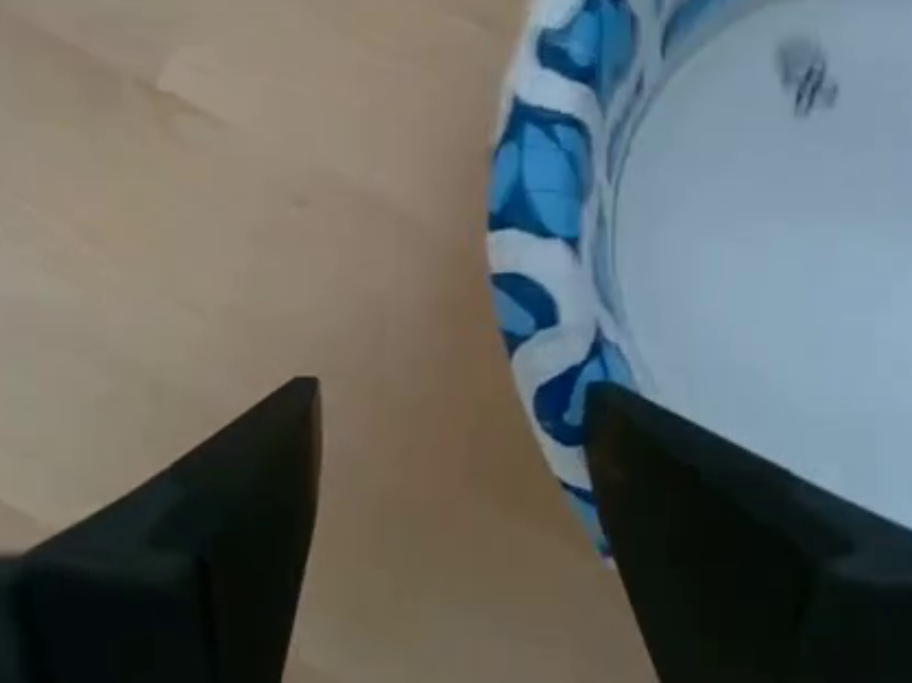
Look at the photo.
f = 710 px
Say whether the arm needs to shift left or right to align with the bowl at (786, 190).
right
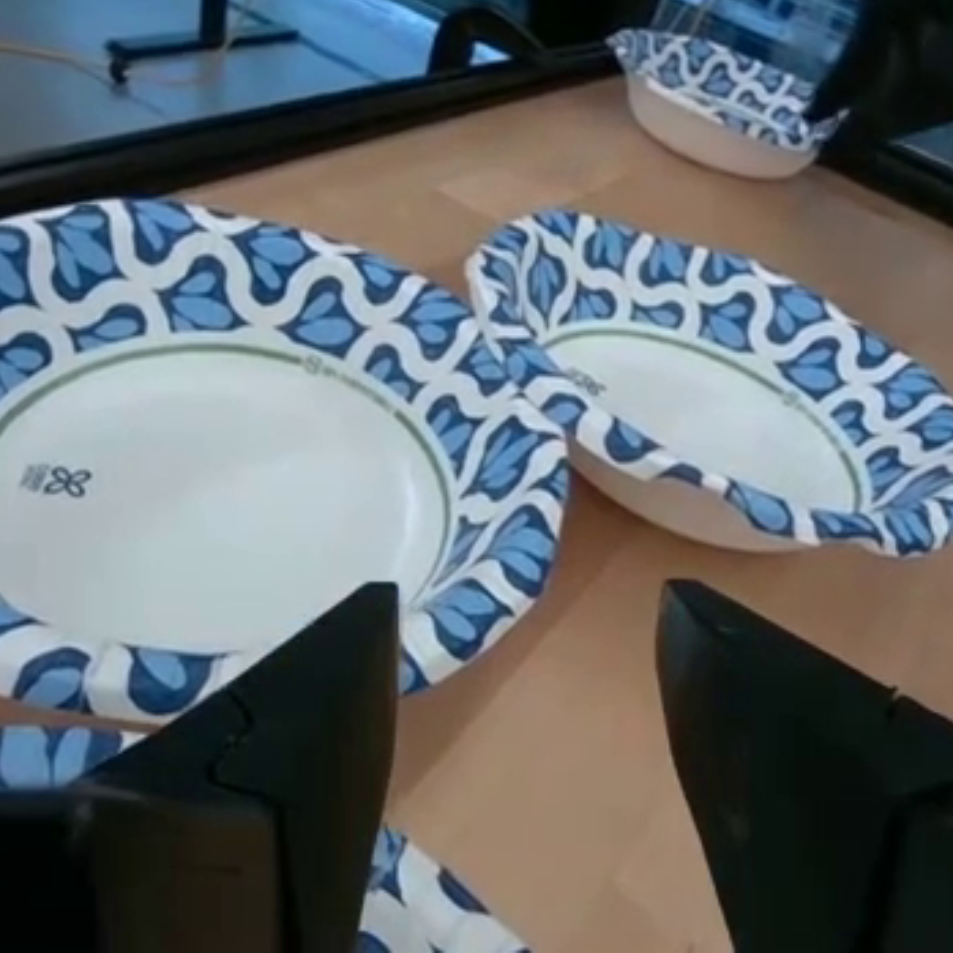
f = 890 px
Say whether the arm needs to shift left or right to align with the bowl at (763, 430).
right
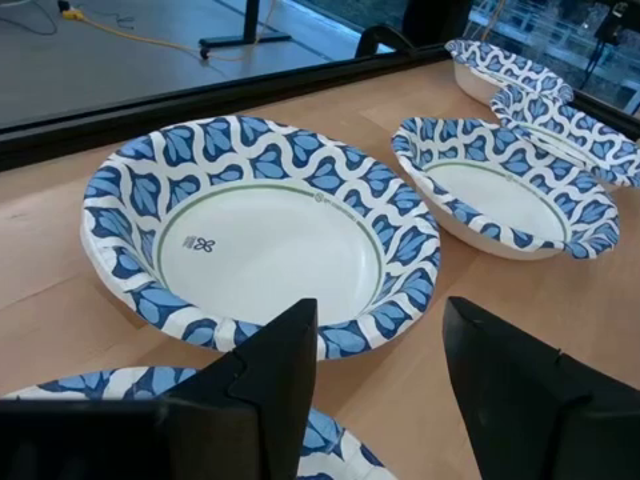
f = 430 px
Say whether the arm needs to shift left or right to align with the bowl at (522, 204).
right
